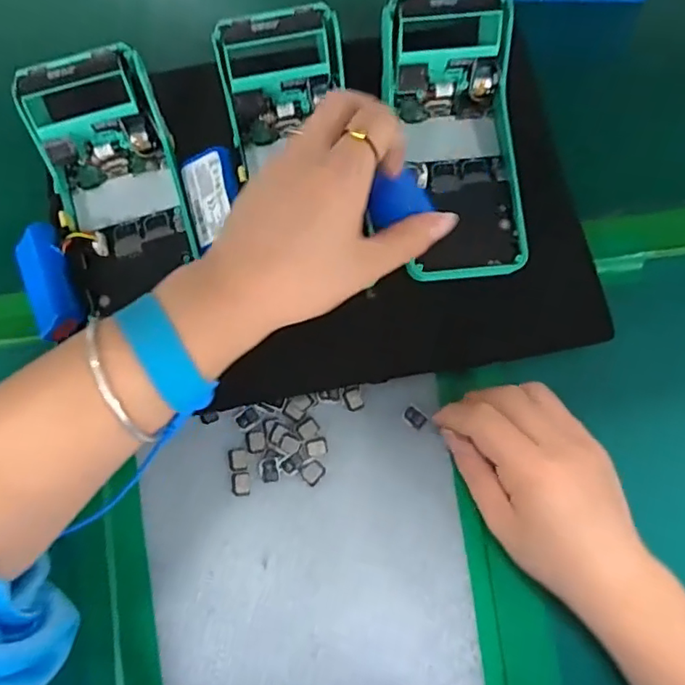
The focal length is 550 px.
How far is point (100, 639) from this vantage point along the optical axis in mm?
323

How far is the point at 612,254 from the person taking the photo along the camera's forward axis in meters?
0.383

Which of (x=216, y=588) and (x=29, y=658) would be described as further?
(x=216, y=588)

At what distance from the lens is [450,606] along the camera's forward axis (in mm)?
327

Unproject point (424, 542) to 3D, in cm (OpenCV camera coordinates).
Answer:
(4.9, 12.2, 33.4)

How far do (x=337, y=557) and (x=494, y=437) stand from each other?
4.76 inches

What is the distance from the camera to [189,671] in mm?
309

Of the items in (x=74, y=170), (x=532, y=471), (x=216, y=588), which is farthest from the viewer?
(x=74, y=170)

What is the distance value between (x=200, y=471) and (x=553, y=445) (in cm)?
20.6

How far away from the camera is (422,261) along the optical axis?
33.8cm

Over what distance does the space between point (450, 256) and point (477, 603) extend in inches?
8.21

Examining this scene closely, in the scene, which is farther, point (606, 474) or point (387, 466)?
point (387, 466)

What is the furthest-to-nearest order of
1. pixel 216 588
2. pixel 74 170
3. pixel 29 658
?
pixel 74 170 > pixel 216 588 > pixel 29 658

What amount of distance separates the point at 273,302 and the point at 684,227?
0.290m

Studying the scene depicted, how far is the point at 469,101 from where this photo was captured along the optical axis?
372mm

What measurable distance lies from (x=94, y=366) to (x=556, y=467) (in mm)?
230

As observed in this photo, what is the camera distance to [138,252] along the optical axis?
13.41 inches

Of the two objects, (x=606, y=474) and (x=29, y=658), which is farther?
(x=606, y=474)

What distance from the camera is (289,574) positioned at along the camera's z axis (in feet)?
1.076

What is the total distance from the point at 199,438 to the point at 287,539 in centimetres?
8.3

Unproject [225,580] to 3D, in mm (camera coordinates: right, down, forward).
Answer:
(-71, 143, 324)

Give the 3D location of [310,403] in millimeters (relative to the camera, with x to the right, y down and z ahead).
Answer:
(-21, 40, 352)

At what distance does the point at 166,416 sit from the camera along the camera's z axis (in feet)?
0.867
